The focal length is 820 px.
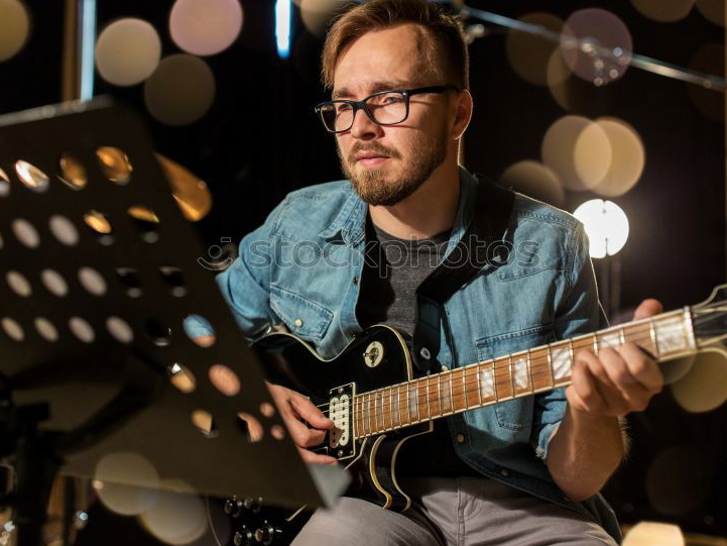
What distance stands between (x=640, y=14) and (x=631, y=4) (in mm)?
64

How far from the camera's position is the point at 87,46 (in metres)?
4.14

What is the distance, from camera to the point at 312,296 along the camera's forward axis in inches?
70.8

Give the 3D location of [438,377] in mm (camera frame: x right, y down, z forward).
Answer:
(134, 189, 1487)

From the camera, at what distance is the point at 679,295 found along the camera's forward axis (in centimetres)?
376

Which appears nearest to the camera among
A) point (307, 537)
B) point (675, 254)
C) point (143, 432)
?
point (143, 432)

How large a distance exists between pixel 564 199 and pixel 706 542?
1.64 meters

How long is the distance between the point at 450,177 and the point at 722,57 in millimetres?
2565

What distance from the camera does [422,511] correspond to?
156cm

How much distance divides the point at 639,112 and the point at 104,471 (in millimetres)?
3320

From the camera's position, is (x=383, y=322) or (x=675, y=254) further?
(x=675, y=254)

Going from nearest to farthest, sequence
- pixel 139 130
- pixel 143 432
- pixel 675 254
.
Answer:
pixel 139 130
pixel 143 432
pixel 675 254

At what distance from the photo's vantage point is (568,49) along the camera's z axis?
3.89 m

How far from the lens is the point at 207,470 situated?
103 centimetres

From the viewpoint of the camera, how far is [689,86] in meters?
3.77

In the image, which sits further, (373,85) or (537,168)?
(537,168)

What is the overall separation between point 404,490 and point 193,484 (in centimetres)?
60

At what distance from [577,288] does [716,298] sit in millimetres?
441

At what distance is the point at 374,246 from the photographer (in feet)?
5.86

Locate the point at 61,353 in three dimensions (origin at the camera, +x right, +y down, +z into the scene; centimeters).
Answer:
(-38, 10, 105)

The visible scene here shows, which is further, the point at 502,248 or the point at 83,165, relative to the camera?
the point at 502,248

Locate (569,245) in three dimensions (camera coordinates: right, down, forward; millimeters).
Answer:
(415, -55, 1659)

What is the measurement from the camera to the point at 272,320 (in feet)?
6.20
